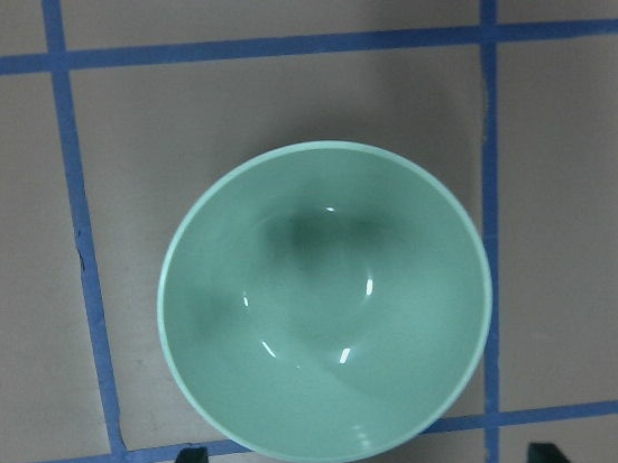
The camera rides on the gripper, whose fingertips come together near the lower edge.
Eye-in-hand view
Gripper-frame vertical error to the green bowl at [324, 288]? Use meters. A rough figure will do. up: 0.03
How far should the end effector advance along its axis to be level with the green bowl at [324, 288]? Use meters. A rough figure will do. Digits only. 0.15
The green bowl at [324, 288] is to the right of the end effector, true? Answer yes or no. No
